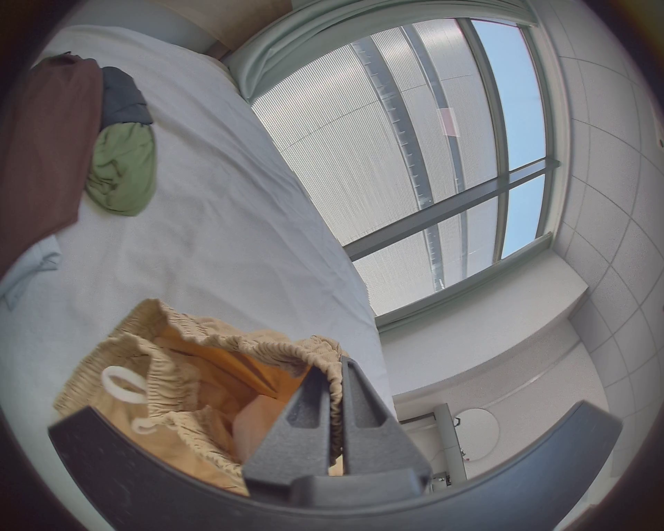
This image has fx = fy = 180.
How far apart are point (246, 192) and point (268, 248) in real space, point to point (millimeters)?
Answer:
164 mm
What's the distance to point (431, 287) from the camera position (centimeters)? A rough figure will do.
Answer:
186 cm
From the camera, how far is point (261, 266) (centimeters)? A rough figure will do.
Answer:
37 cm
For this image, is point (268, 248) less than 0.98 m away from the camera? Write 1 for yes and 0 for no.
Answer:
1
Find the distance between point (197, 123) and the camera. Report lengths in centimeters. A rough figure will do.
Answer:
29 cm
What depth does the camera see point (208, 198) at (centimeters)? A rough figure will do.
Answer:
29 cm
